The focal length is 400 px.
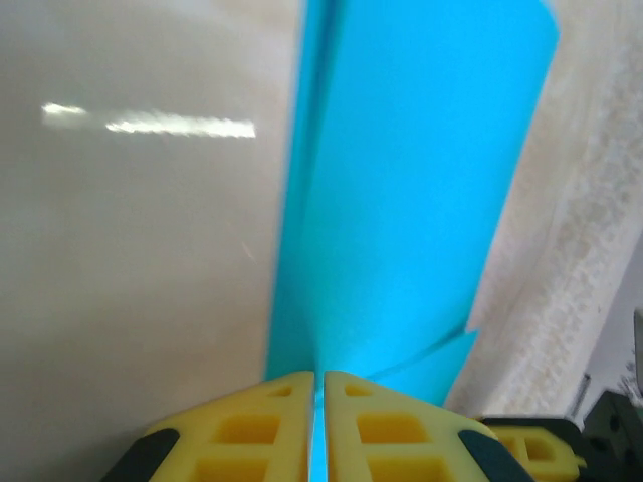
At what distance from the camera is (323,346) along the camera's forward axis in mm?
92

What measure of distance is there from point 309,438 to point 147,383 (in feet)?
0.097

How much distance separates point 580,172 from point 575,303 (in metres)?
0.158

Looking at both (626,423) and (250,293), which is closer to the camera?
(250,293)

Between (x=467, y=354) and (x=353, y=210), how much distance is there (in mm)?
118

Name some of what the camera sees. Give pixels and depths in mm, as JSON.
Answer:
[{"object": "paper", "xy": [412, 201], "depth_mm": 98}]

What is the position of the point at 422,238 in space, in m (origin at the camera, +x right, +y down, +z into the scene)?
(0.029, -0.002, 0.107)

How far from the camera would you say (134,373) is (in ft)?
0.205

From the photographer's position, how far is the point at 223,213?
0.064m

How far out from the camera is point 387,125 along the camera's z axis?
8.2cm

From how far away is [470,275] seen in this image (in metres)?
0.140

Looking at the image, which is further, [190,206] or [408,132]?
[408,132]

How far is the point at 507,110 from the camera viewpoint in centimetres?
11.8

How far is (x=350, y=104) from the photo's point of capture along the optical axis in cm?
7.3

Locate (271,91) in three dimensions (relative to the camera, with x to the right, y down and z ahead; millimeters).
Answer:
(-7, -24, 62)

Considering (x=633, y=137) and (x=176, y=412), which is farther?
(x=633, y=137)

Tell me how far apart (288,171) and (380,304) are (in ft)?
0.162

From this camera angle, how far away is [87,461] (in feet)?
0.203
